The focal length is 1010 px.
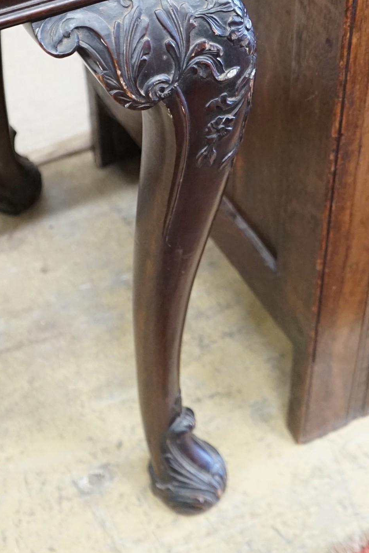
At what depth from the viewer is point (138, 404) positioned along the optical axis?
3.87 feet

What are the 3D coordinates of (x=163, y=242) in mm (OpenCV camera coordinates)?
(-17, -28, 844)

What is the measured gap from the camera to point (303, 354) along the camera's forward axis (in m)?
1.08

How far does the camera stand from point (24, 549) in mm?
1071

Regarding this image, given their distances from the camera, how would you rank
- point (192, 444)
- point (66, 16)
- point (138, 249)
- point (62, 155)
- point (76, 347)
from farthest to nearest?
point (62, 155) > point (76, 347) > point (192, 444) > point (138, 249) > point (66, 16)

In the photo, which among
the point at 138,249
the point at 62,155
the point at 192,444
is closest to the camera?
the point at 138,249

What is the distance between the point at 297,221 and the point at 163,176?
0.74 feet

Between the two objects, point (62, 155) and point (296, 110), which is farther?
point (62, 155)

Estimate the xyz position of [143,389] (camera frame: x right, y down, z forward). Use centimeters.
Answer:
(-4, 11, 99)

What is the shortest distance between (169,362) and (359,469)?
0.30 meters

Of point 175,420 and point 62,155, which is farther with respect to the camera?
point 62,155

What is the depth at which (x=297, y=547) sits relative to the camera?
3.52 ft

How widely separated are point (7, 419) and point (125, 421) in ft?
0.45

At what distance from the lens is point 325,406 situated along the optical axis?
113cm

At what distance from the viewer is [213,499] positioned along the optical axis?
1086 millimetres

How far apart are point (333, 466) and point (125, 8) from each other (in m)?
0.64

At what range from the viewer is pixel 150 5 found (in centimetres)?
67

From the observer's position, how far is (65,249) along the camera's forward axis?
138 cm

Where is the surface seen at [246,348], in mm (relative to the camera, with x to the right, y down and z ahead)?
(75, 86, 1262)

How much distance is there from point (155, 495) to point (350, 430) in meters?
0.23

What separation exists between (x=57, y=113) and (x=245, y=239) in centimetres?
47

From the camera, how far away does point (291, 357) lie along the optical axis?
1259mm

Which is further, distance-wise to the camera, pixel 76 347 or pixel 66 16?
pixel 76 347
